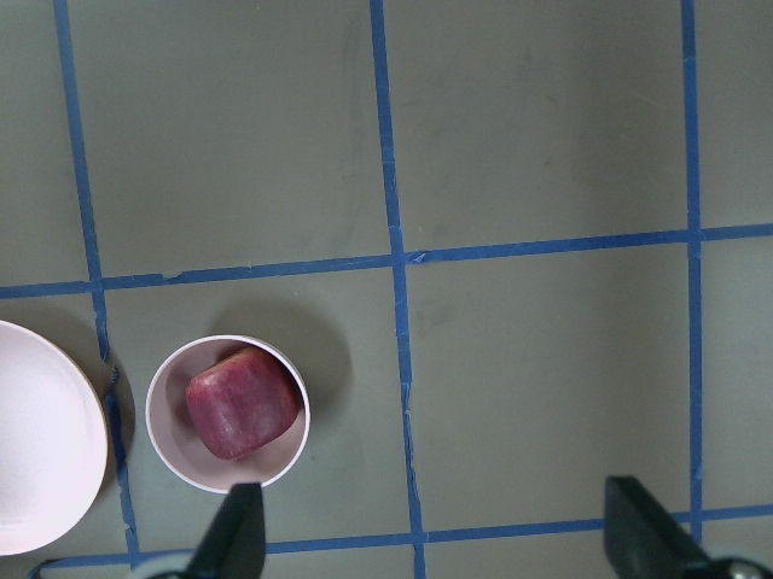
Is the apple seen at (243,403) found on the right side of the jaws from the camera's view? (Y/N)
N
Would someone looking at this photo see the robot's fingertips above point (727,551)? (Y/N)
Y
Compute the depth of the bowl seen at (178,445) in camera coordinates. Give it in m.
0.42 meters
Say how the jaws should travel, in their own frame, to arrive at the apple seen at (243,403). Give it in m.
0.12 meters left; 0.04 meters down; 0.23 meters forward
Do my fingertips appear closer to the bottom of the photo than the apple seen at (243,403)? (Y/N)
Y
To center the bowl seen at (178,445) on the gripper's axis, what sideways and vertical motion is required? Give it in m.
0.17 meters left; 0.08 meters down
